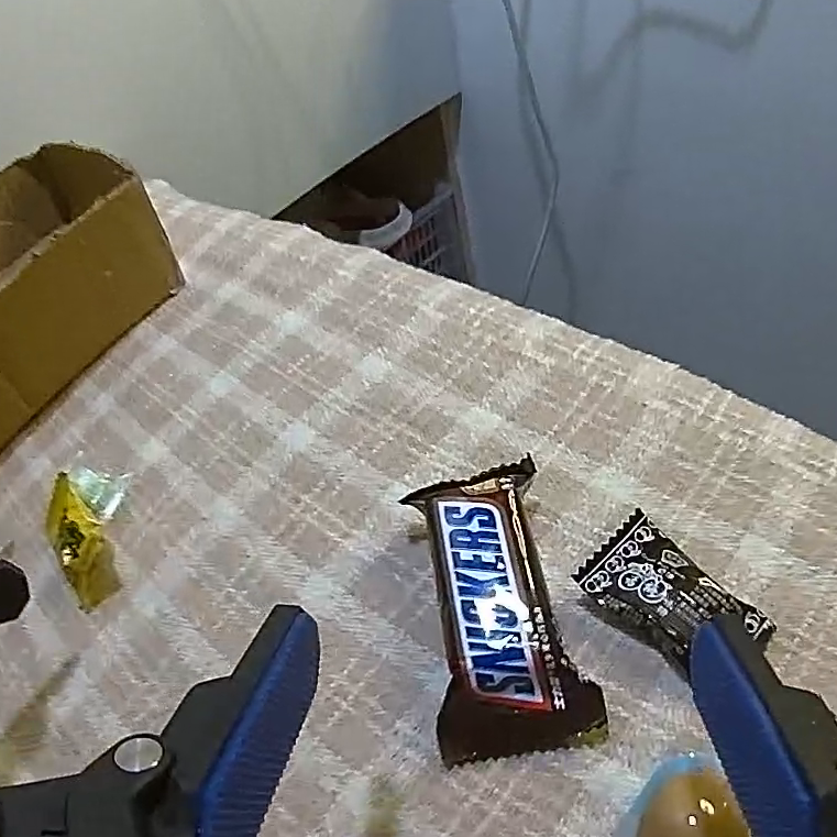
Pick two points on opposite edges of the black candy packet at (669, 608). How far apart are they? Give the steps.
Actual size ≈ 2.3 cm
Edges: (646, 638), (702, 570)
Size in the image = sqrt((702 - 646)^2 + (638 - 570)^2) = 88 px
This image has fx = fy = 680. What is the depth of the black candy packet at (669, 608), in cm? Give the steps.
Depth = focal length * actual size / size in the image = 680 * 2.3 / 88 = 17.8 cm
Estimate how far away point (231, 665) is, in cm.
17.9
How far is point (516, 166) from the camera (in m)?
0.73
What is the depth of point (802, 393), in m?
0.71
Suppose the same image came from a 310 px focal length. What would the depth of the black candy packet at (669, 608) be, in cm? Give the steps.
Depth = focal length * actual size / size in the image = 310 * 2.3 / 88 = 8.1 cm
